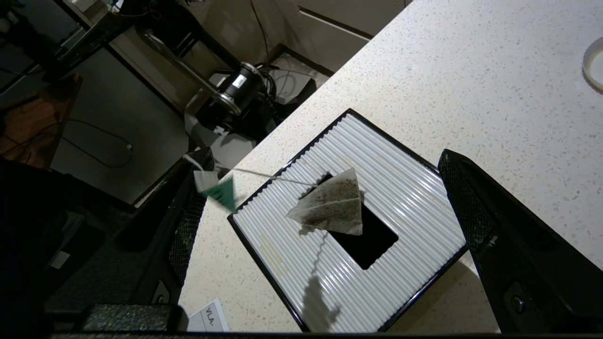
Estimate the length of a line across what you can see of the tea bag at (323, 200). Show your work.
Physical span ≈ 4.4 cm
Edges: (298, 200), (362, 201)
Span in pixels = √((362 − 298)² + (201 − 200)²) = 64 px
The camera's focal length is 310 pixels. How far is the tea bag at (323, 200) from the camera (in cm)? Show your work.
Distance from the camera = focal length × physical span / span in pixels = 310 × 4.4 / 64 = 21.3 cm
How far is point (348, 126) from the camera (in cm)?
24.2
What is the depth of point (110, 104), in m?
1.39
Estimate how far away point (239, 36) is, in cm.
157.5
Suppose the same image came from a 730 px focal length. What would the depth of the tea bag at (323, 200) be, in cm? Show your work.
Distance from the camera = focal length × physical span / span in pixels = 730 × 4.4 / 64 = 50.2 cm
